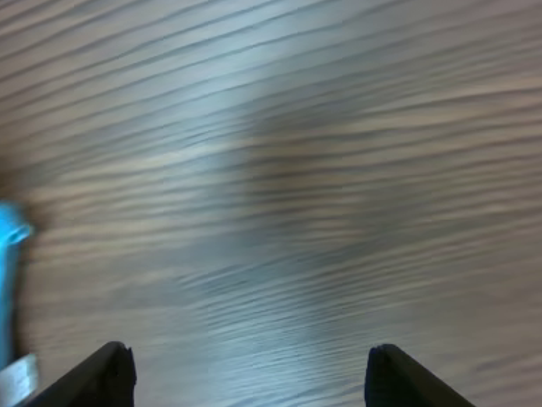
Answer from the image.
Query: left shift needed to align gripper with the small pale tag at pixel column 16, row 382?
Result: yes
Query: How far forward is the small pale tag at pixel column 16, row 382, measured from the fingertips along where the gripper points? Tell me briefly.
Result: The small pale tag at pixel column 16, row 382: 5.3 in.
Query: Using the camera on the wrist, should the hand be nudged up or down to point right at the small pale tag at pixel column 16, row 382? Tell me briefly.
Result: Direction: down.
